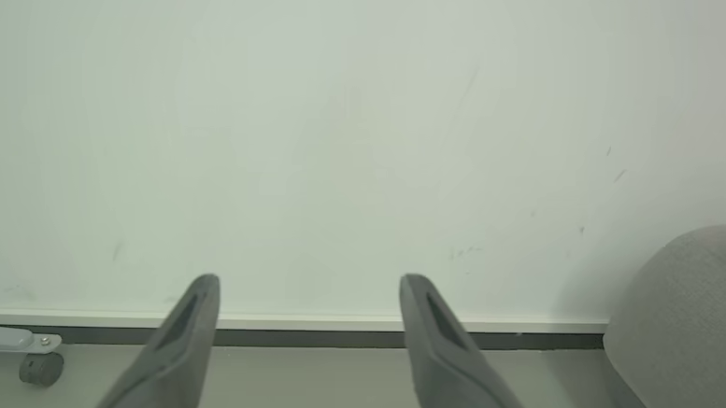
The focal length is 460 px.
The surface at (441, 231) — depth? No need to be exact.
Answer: Roughly 73 cm
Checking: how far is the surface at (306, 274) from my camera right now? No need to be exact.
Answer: Roughly 73 cm
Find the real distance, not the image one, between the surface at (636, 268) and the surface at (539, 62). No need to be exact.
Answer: Roughly 41 cm
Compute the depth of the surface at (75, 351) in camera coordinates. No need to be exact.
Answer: Roughly 68 cm
